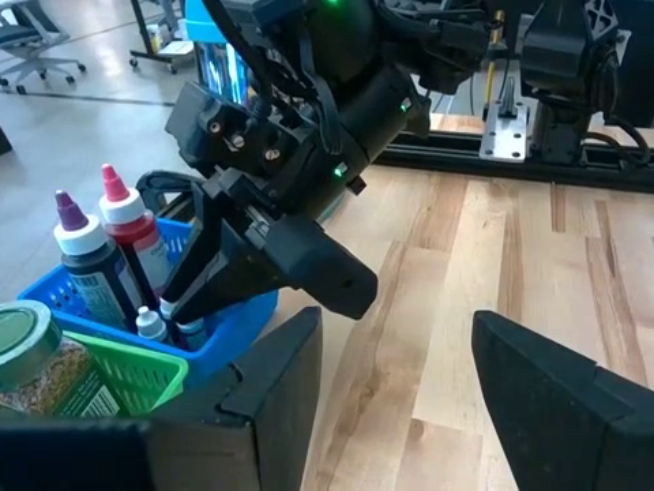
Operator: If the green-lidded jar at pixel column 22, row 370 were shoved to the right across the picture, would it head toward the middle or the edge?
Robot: The middle.
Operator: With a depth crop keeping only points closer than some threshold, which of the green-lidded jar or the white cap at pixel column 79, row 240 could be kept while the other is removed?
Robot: The green-lidded jar.
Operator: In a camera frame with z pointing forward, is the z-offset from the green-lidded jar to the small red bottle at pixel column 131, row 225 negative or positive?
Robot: Positive.
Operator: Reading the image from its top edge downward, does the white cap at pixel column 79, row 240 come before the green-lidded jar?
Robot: Yes.
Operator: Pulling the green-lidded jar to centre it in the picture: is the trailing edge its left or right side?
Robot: Left.
